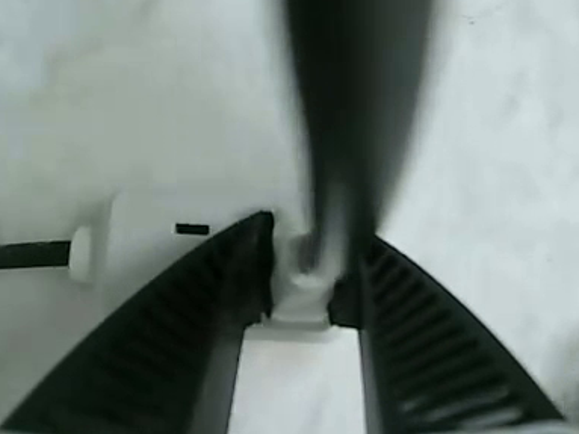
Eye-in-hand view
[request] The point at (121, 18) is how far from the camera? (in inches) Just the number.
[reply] 6.3
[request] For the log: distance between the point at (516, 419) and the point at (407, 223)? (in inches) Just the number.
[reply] 2.9
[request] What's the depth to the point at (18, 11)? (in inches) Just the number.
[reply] 6.3
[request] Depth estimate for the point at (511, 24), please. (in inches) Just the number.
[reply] 6.2
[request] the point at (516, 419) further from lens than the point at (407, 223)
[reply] no
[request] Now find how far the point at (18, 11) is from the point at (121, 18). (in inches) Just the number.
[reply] 1.0
